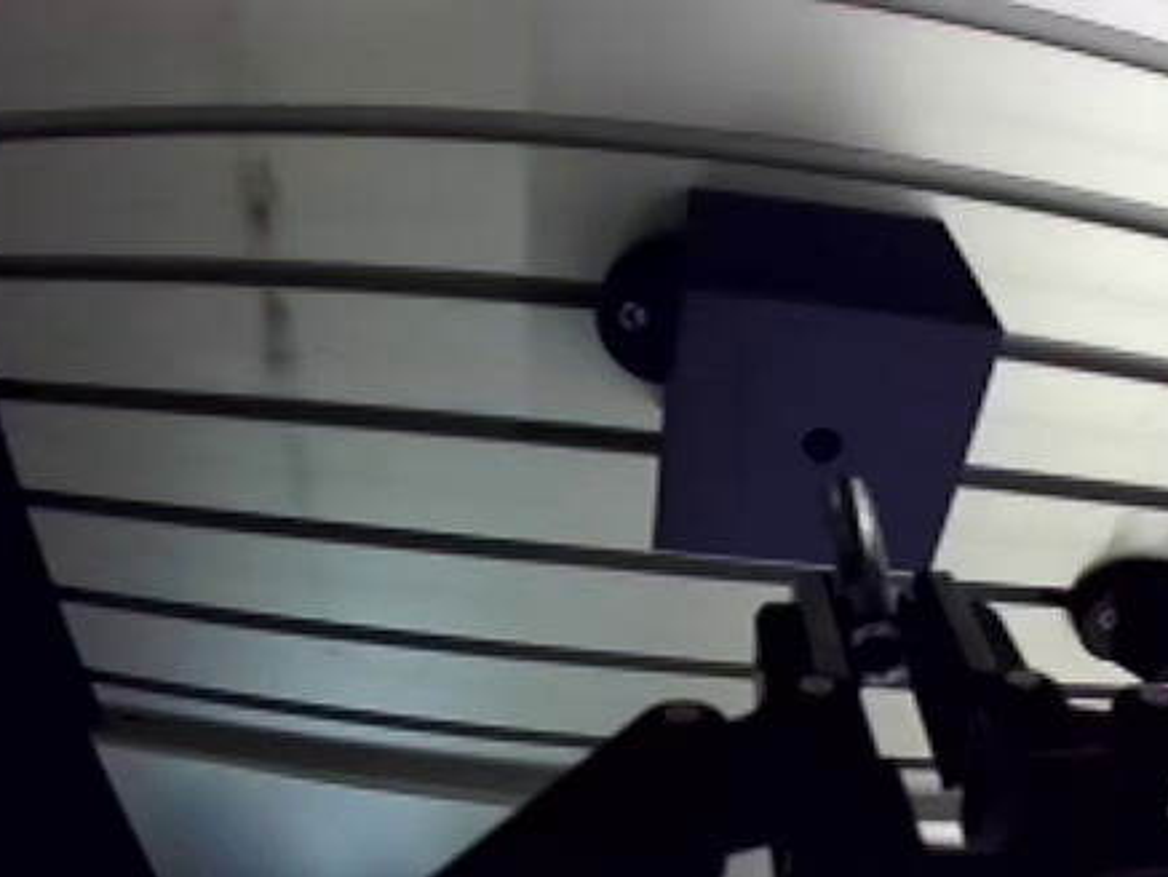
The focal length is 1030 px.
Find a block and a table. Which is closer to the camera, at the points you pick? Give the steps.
Block: pixel (808, 348), depth ≈ 23.1 cm
Table: pixel (314, 362), depth ≈ 31.1 cm
Comparison: 23.1 < 31.1
Answer: block
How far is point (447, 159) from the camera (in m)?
0.27
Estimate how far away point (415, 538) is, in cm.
35.9
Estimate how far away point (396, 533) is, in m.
0.36
